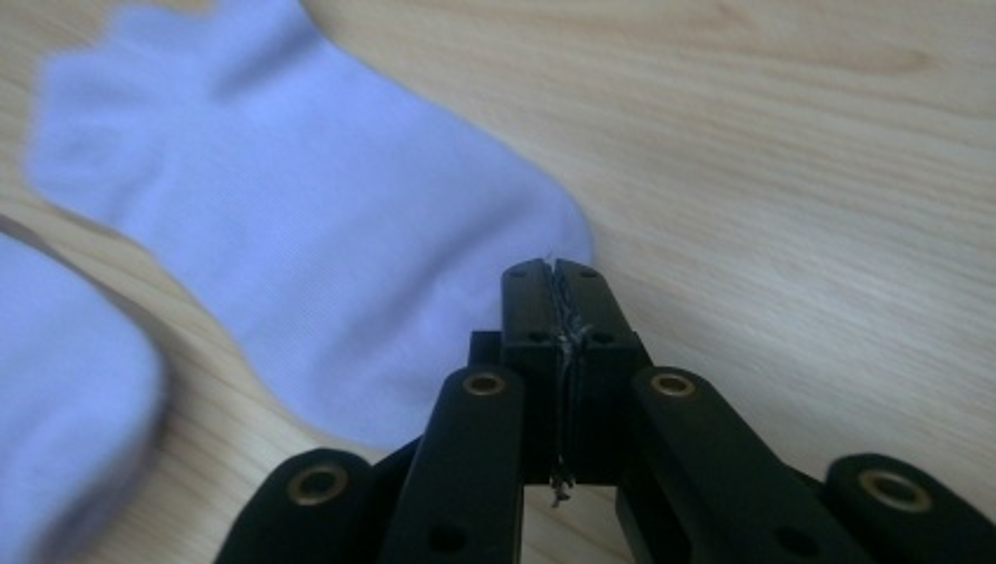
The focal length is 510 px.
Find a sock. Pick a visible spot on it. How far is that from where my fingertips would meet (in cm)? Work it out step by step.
Where the fingertips would meet: at (537, 311), depth ≈ 11.2 cm
Sock: at (337, 212), depth ≈ 14.1 cm
Ahead = object depth - fingertip depth = 14.1 - 11.2 = 2.9 cm
Right of the fingertips ≈ -5.3 cm
Down from the fingertips ≈ -2.6 cm
Distance = √(ahead² + right² + down²) = √(2.9² + (-5.3)² + (-2.6)²) = 6.6 cm
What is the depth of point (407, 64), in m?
0.152
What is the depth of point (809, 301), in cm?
11.7
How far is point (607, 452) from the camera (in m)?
0.078
